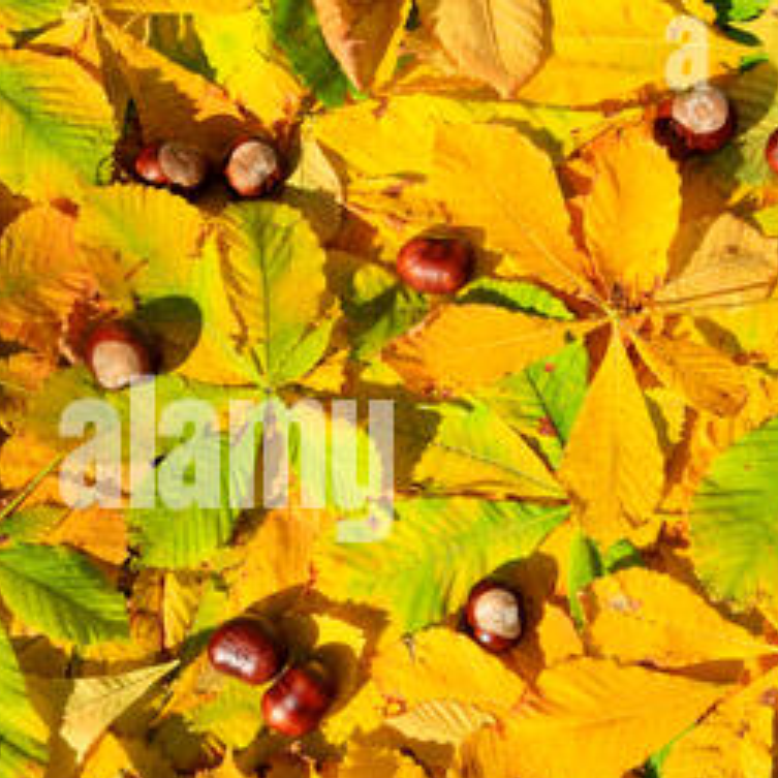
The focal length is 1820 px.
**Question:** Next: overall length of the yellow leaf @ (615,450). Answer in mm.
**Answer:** The maximum extent of the yellow leaf @ (615,450) is roughly 78 mm.

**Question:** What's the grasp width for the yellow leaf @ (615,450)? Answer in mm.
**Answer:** Side to side, the width of the yellow leaf @ (615,450) is about 36 mm.

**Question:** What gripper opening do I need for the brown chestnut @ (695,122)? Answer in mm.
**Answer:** A gripper closing on the brown chestnut @ (695,122) needs an opening of about 31 mm.

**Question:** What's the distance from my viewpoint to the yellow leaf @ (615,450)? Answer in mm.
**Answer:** The estimated depth of the yellow leaf @ (615,450) from the camera is 687 mm.

